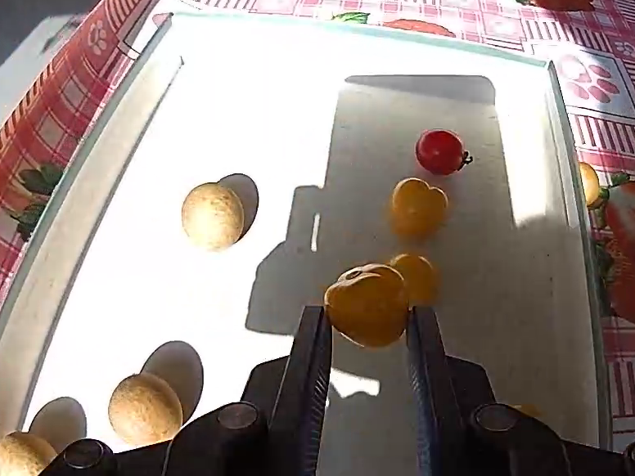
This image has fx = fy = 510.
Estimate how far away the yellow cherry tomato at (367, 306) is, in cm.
12.8
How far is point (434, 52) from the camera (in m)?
0.25
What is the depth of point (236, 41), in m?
0.26
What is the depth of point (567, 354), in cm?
17.3
